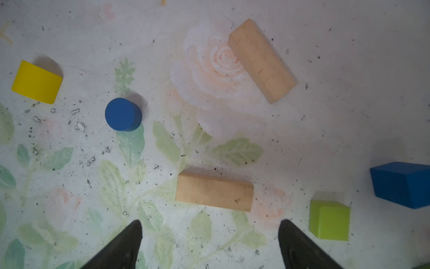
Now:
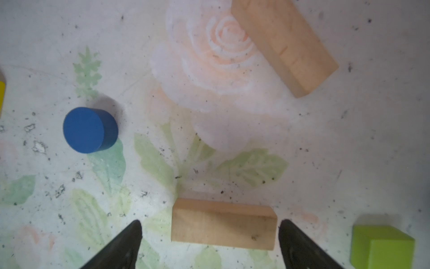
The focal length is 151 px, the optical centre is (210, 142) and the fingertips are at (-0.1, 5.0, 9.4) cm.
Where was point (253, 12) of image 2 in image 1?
[242, 46]
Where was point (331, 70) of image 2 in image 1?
[291, 86]
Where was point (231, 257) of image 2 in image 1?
[219, 221]
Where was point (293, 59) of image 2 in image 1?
[266, 77]
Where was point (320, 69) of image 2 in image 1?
[284, 85]
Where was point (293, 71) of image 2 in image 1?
[266, 85]
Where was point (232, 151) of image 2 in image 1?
[224, 138]
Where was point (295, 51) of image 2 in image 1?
[267, 72]
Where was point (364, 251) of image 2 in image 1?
[316, 218]
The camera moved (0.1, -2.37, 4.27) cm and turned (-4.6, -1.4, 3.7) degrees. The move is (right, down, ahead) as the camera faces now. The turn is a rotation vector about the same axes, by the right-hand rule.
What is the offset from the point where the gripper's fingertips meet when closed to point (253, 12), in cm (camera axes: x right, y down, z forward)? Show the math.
Match in image 1: (242, 46)
Lens distortion: small, but non-square pixels can throw off triangulation
Estimated depth ≈ 9.5 cm
Right of the camera ≈ 2.7 cm
Down from the camera ≈ -7.7 cm
From the fingertips = (right, down, depth) - fingertips = (2.7, -7.7, 9.5) - (-0.1, 5.0, 9.4) = (2.8, -12.7, 0.1) cm
Between the fingers? no
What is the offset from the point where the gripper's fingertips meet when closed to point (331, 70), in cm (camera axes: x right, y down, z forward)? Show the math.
Match in image 1: (291, 86)
Lens distortion: small
With the camera's turn undone = (291, 86) rotated by (4.6, 1.4, -3.7) degrees = (294, 65)
Disparity in x = 294 - 331 = -37 px
Pixels from centre = 294 - 210 = 84 px
Depth = (focal length · move right - pixels from centre · move ahead) / disparity = (151 · 0.1 - 84 · 4.27) / (-37) = (15.1 - 358.68) / (-37) = -343.58 / (-37) = 9.3 cm
Right of the camera ≈ 7.5 cm
Down from the camera ≈ -4.2 cm
From the fingertips = (right, down, depth) - fingertips = (7.5, -4.2, 9.3) - (-0.1, 5.0, 9.4) = (7.6, -9.2, -0.1) cm
Between the fingers? no
